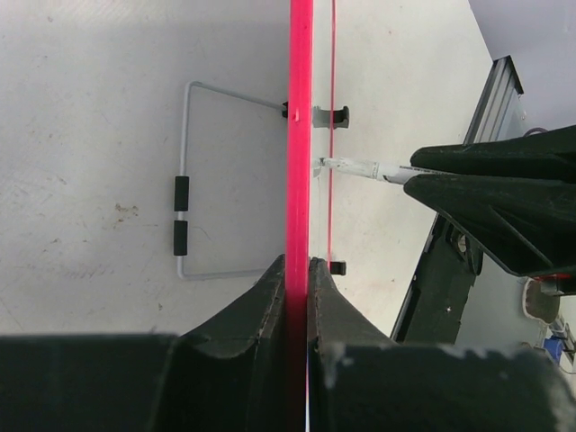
Estimate how far from the lens the spot at (225, 49) is. Answer in metres. Number only. 0.329
does the spot at (522, 221) sit closer to the lens than the spot at (508, 311) does Yes
Depth estimate for the spot at (356, 226), please. Answer in metres. Number only. 0.442
Distance between the spot at (186, 105) and the spot at (225, 49) please
Answer in metres. Number only. 0.063
